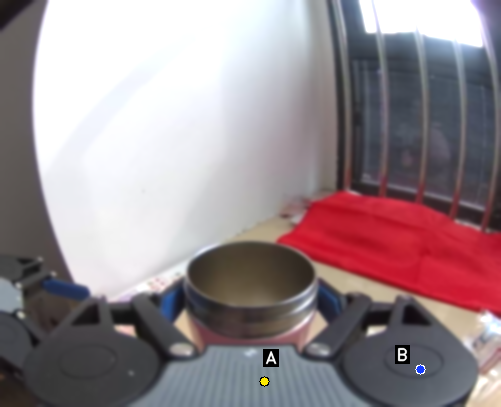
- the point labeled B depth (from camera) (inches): 1.5
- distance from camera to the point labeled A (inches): 1.8
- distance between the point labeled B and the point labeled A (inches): 1.6
